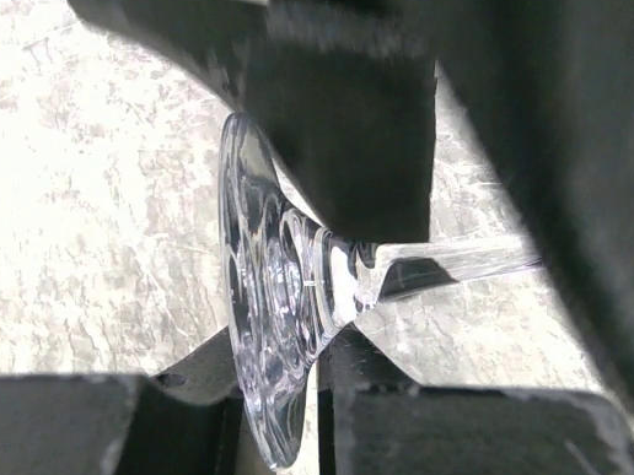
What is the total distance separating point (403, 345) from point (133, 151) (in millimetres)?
245

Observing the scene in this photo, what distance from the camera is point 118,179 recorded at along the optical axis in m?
0.360

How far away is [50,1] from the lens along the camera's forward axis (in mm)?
428

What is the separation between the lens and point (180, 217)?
0.345 m

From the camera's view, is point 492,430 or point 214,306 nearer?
point 492,430

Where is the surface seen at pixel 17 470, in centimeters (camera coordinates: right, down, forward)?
(-1.9, 1.5, 3.0)

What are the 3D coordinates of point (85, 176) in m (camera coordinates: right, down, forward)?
(-0.175, -0.046, 0.364)

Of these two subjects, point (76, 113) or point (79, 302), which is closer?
point (79, 302)

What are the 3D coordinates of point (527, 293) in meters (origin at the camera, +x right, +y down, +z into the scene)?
(0.134, 0.036, 0.302)

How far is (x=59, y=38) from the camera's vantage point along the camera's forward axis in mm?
412

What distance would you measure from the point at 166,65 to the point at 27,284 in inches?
7.79

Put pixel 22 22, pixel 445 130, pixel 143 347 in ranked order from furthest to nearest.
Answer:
1. pixel 22 22
2. pixel 445 130
3. pixel 143 347

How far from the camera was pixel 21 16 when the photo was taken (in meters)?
0.426

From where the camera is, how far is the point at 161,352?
314 mm

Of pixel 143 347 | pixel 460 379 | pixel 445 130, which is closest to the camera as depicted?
pixel 460 379

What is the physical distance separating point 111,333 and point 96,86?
204mm

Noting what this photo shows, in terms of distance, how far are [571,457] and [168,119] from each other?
0.382 metres

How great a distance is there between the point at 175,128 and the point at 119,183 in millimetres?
59

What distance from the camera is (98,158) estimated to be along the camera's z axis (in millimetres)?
368

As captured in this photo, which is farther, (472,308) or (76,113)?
(76,113)

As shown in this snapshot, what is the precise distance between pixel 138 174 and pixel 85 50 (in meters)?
0.135

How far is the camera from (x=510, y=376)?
287mm

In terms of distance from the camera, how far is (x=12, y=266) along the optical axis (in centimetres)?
34.5
